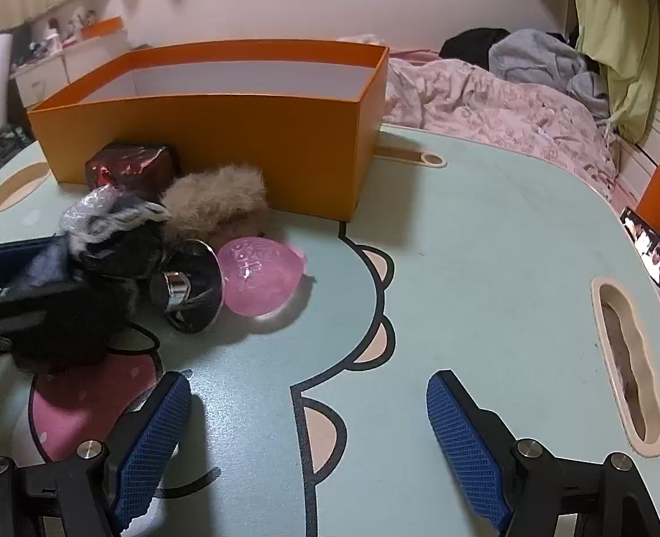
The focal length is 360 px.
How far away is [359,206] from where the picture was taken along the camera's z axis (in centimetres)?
19.5

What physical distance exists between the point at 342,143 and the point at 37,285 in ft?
0.44

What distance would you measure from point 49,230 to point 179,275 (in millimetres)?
145

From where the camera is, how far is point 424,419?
0.11 metres

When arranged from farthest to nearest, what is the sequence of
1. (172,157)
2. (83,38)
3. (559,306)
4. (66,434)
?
1. (83,38)
2. (172,157)
3. (559,306)
4. (66,434)

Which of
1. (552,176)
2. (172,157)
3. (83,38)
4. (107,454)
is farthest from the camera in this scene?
(83,38)

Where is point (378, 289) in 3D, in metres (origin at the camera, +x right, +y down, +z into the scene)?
(0.021, 0.009, 0.153)

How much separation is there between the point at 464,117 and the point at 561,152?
0.27 meters

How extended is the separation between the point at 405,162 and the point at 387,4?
1206 millimetres

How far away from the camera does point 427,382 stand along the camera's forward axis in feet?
0.40

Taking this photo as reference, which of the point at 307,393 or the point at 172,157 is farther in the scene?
the point at 172,157

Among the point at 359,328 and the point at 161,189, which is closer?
the point at 359,328

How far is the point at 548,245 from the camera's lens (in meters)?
0.18

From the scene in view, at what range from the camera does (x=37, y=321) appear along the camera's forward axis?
0.08 meters

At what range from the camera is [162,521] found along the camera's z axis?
8.2 cm

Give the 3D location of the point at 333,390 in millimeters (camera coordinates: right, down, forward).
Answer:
(2, 43, 120)

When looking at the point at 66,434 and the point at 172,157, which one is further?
the point at 172,157

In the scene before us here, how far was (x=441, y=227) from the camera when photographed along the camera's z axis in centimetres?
18.4

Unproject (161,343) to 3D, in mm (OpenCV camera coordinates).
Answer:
(-68, 30, 130)

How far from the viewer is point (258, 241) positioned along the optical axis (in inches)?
5.85

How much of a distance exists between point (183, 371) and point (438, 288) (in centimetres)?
11.3

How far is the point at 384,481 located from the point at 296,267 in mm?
91

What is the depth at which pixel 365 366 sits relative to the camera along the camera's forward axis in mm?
127
